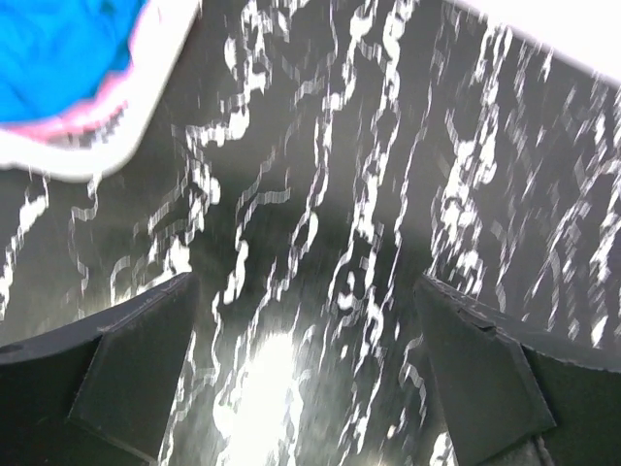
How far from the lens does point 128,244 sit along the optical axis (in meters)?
0.325

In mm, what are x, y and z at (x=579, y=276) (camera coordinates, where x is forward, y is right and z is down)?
(451, 323, 48)

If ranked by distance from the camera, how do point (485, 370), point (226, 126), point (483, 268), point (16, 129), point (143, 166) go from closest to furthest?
point (485, 370) < point (16, 129) < point (143, 166) < point (226, 126) < point (483, 268)

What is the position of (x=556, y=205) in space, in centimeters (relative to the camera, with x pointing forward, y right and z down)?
(45.9, 29.9, -3.8)

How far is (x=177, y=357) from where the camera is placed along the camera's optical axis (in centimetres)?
12.7

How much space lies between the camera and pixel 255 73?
1.250 ft

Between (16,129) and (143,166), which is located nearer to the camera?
(16,129)

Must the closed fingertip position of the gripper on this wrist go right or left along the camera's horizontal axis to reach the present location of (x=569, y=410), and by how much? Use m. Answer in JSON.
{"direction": "right", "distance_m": 0.045}

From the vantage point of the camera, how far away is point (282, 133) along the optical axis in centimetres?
37.9

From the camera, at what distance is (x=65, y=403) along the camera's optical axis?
69 millimetres

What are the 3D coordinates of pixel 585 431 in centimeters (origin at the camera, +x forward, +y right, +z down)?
(6.0, 4.4, 3.1)

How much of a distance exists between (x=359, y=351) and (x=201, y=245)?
180 mm

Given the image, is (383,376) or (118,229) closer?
(118,229)

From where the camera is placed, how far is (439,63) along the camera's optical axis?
0.444m

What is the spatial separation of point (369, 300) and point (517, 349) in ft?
0.978

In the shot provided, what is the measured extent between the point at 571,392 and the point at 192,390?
31.5 centimetres

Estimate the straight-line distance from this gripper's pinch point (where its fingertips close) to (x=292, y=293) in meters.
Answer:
0.211

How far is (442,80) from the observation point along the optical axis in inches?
17.42

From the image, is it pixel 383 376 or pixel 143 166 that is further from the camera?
pixel 383 376

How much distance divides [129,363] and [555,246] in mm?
490

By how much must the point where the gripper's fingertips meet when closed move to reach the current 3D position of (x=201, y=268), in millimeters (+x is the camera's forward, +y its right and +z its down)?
(189, -97, 9)

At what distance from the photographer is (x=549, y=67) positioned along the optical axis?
49.2 cm

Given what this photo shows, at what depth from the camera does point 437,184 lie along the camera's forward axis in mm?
417

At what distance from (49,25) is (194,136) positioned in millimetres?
130

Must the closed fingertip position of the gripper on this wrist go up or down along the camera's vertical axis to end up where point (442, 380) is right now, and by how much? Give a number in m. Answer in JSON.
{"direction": "down", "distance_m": 0.027}

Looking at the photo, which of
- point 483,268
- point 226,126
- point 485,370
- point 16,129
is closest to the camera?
point 485,370

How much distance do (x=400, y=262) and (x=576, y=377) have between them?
0.333 meters
